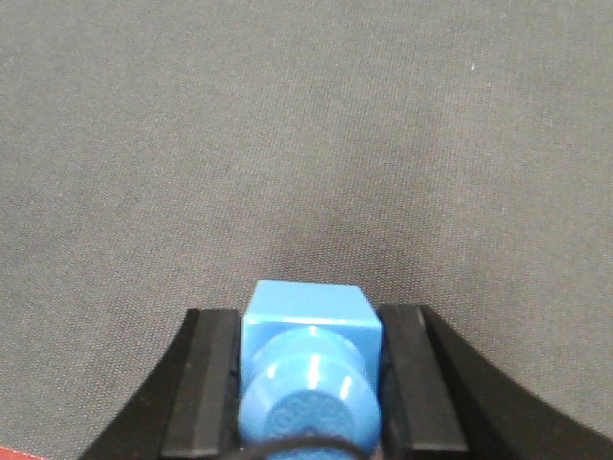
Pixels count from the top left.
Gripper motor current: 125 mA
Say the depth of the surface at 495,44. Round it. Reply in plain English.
I'd say 33 cm.
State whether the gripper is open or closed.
Closed around an object
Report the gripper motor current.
The gripper motor current is 125 mA.
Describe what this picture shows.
A shiny blue object with a squarish top and a rounded front sits between two black gripper fingers, above a dark grey woven surface.
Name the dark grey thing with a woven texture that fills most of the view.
A fabric-like surface
